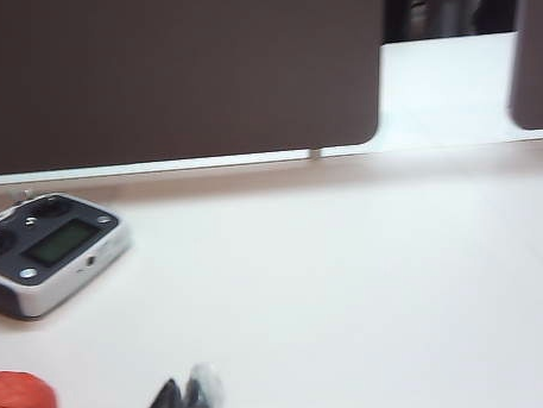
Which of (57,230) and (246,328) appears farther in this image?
(57,230)

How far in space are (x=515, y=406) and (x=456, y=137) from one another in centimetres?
56.5

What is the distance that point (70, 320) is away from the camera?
0.564 metres

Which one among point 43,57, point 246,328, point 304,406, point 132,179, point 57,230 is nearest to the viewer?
point 304,406

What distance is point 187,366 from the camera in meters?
0.500

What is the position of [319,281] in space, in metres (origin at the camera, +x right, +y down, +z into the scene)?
(0.052, 0.084, 0.601)

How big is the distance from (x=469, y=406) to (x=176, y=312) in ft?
0.938

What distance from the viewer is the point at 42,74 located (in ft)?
2.504

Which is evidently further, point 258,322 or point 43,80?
point 43,80

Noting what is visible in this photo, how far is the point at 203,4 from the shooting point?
2.397 feet

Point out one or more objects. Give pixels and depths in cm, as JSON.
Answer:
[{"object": "remote controller", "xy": [42, 251], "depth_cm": 59.7}]

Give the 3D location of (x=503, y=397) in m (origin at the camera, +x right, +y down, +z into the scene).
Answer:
(0.186, 0.155, 0.458)

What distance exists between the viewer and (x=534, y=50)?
797 millimetres

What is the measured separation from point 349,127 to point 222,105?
20.4cm

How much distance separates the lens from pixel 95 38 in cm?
74.2

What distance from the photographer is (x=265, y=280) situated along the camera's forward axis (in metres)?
0.608

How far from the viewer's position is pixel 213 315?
0.559 meters

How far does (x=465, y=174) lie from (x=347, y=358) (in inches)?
16.35
